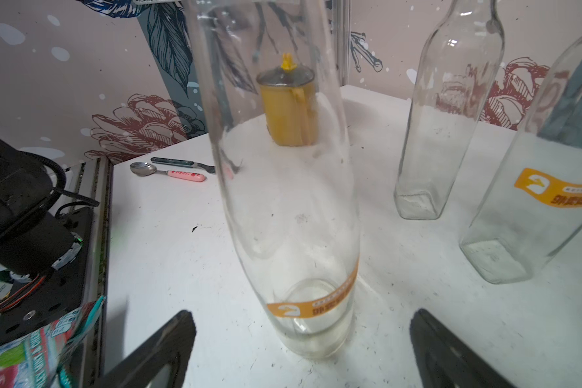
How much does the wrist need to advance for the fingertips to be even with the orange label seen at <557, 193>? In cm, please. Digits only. 7.8
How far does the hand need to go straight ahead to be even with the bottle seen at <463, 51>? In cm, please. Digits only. 15.7
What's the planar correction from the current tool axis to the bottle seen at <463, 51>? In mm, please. 134 right; 106 up
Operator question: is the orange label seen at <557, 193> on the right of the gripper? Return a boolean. True
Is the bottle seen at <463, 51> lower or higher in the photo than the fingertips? Higher
